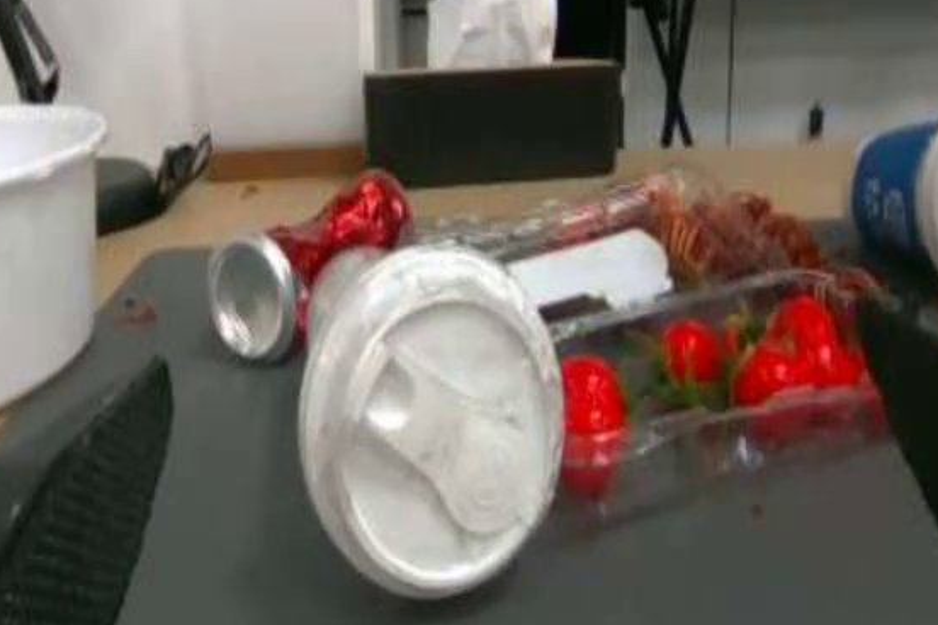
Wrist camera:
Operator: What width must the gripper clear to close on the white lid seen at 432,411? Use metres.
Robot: 0.085 meters
